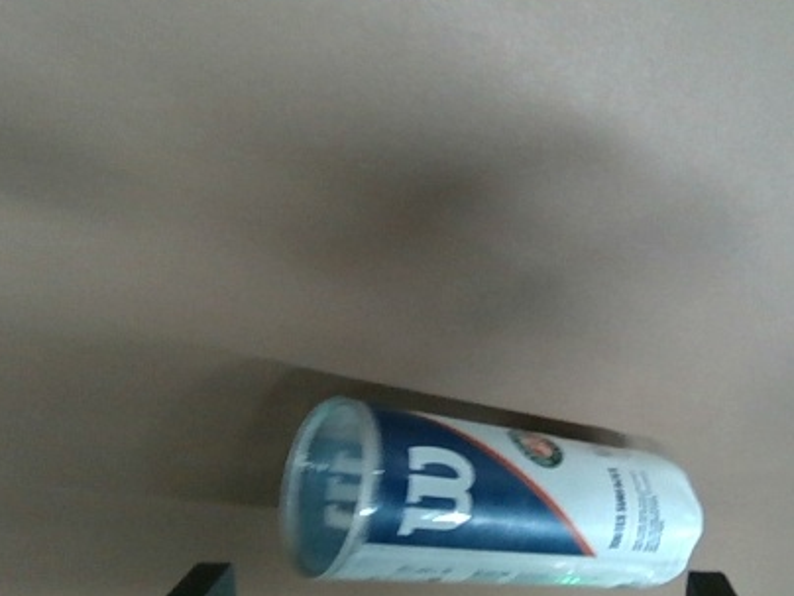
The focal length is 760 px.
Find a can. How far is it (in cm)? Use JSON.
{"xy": [392, 494], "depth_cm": 27.7}
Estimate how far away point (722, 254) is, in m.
0.41
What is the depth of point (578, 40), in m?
0.31
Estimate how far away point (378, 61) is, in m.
0.28
